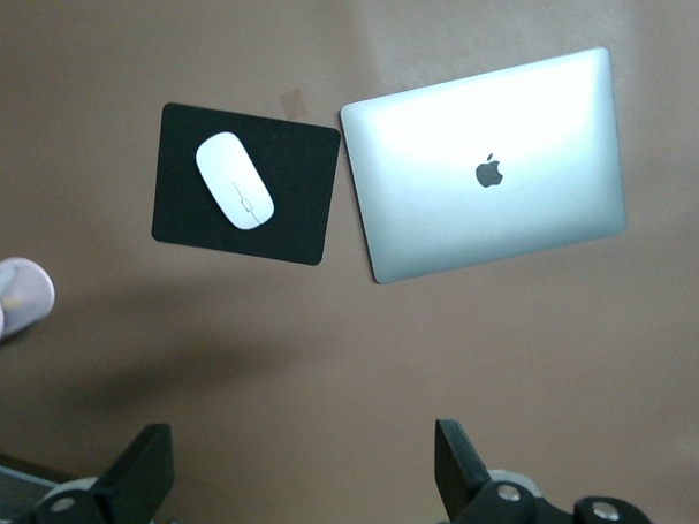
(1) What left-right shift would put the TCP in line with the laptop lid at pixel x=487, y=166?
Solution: Right: 18.6 cm
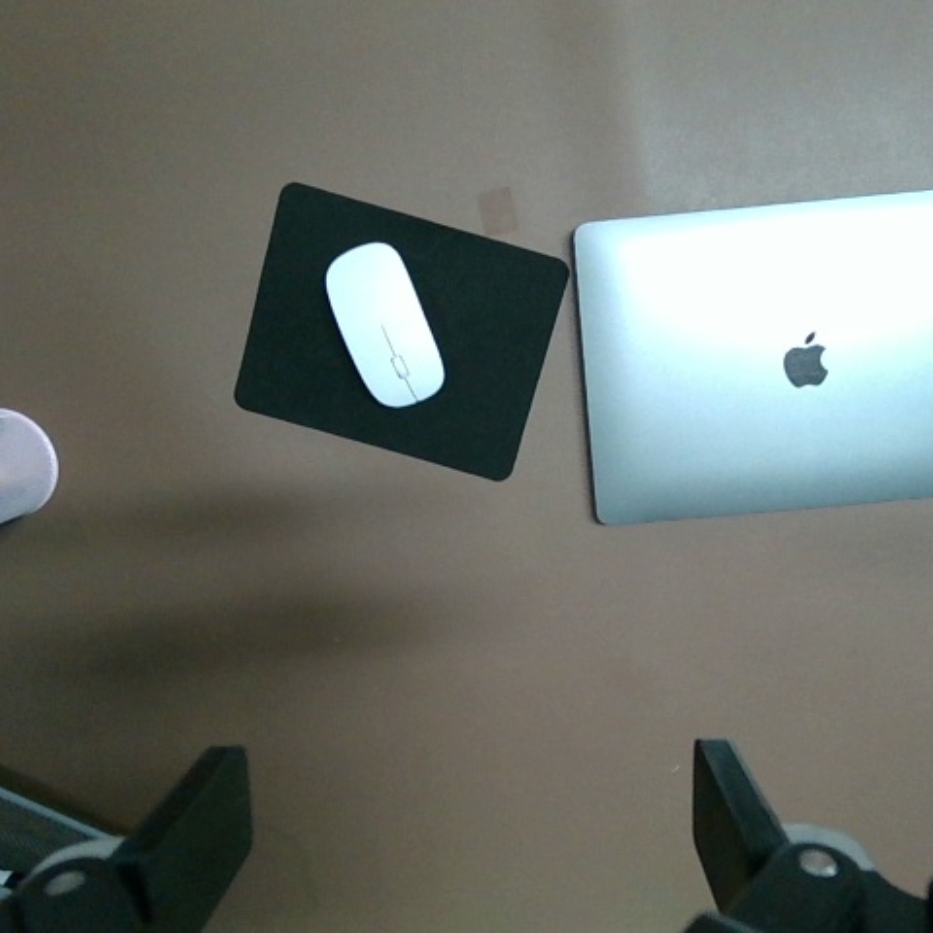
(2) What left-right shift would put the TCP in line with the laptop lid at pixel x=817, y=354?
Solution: Right: 21.4 cm
